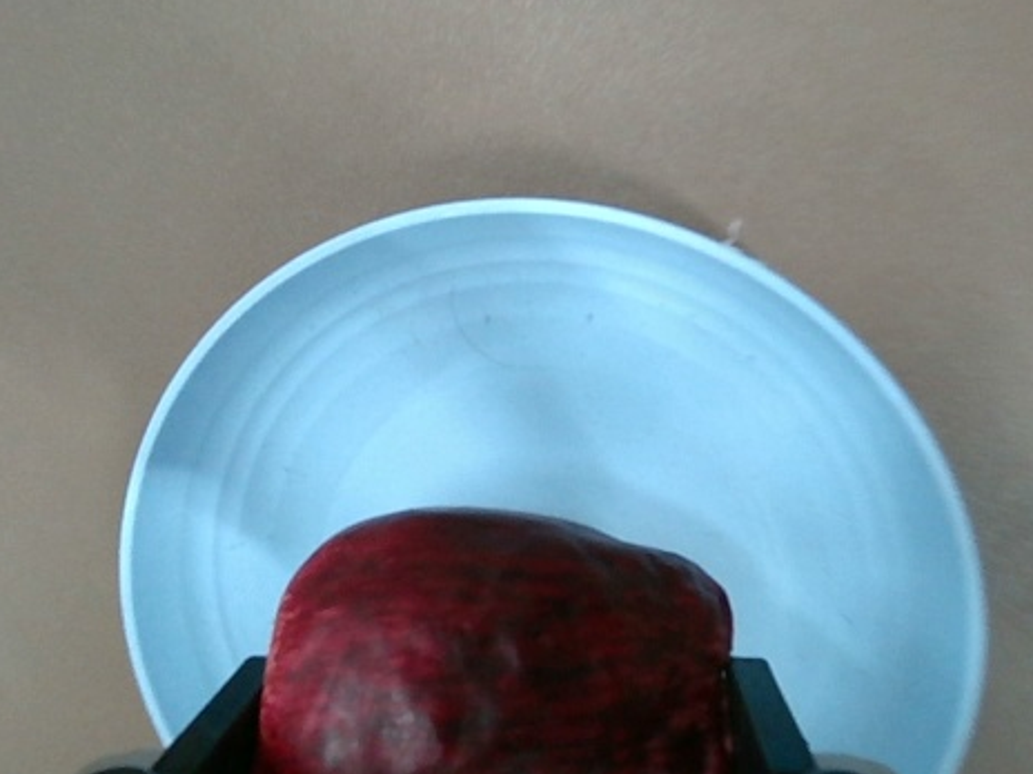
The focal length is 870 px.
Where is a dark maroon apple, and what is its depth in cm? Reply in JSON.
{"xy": [495, 737], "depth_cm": 11.5}
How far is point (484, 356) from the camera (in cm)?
20.6
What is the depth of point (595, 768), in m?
0.12
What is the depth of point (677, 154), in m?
0.20
